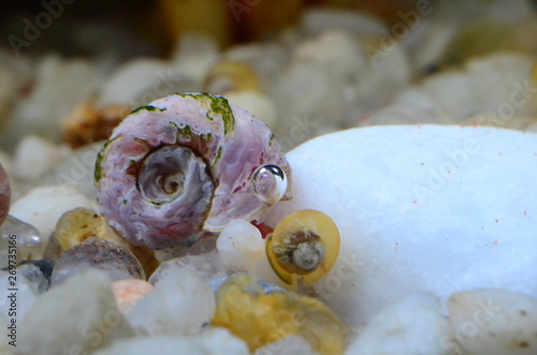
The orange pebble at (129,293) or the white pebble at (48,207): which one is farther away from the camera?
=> the white pebble
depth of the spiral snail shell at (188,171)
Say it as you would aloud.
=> three inches
